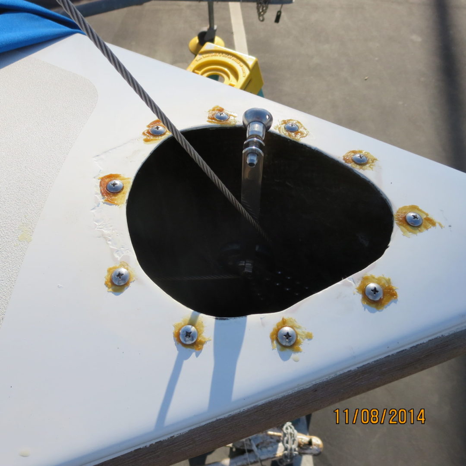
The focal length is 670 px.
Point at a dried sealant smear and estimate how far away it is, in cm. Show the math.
Location: (410, 228)
Edge pixels: (395, 217), (442, 225)
Apparent size = √((442 − 395)² + (225 − 217)²) = 48 px
Real size ≈ 2.6 cm
Depth = focal length × real size / apparent size = 670 × 2.6 / 48 = 36.3 cm
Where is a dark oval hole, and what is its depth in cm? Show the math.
Location: (290, 215)
Edge pixels: (128, 220), (391, 228)
Apparent size = √((391 − 128)² + (228 − 220)²) = 263 px
Real size ≈ 16.4 cm
Depth = focal length × real size / apparent size = 670 × 16.4 / 263 = 41.8 cm
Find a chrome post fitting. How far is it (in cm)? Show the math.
Location: (252, 176)
Edge pixels: (246, 273), (257, 109)
Apparent size = √((257 − 246)² + (273 − 109)²) = 164 px
Real size ≈ 8.6 cm
Depth = focal length × real size / apparent size = 670 × 8.6 / 164 = 35.1 cm
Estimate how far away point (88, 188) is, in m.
0.362
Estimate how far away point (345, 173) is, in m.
0.376
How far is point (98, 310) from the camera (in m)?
0.328
